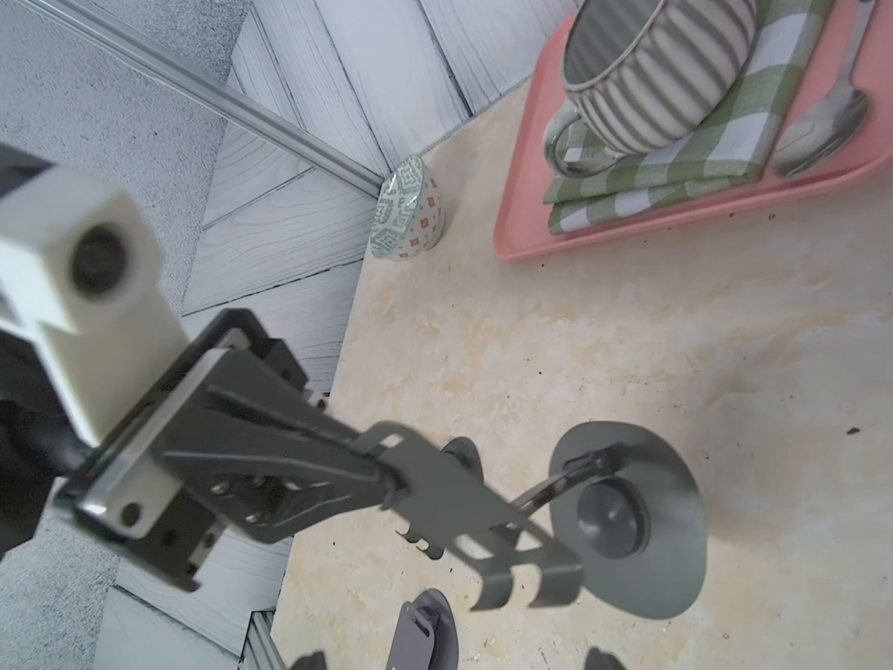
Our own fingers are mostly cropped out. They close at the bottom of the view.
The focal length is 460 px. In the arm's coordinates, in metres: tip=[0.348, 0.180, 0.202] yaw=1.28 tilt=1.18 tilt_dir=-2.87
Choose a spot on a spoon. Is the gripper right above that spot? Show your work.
Spoon: pixel (832, 120)
Where the gripper would land: (804, 651)
Gap right in the picture ≈ 0.075 m
Gap up in the picture ≈ 0.219 m
Picture right, in the arm's axes = (cos(yaw), sin(yaw)) = (cos(1.28), sin(1.28)) = (0.287, 0.958)
Picture up, in the arm's axes = (-sin(yaw), cos(yaw)) = (-0.958, 0.287)
Move = gap right * picture right + gap up * picture up = 0.075 * (0.287, 0.958) + 0.219 * (-0.958, 0.287) = (-0.188, 0.135) m
Target = tip + move = (0.348, 0.180) + (-0.188, 0.135) = (0.160, 0.315) m
Length of the move = sqrt((-0.188)^2 + 0.135^2) = 0.231 m
Lined up (within 0.02 m)? 0.231 >= 0.02, so no
